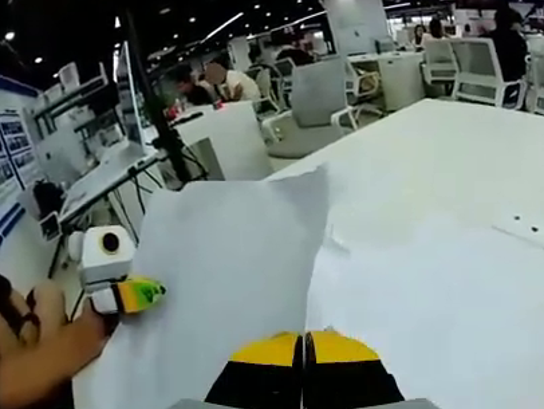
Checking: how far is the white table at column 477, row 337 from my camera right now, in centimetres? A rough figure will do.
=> 18 centimetres.
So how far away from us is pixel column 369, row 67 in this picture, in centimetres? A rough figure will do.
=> 334 centimetres.
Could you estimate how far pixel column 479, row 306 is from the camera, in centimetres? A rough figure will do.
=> 21 centimetres.
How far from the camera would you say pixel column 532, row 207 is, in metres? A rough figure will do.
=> 0.28 metres.
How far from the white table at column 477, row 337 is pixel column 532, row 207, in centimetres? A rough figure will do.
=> 24 centimetres.
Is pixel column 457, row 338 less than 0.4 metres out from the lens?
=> Yep.
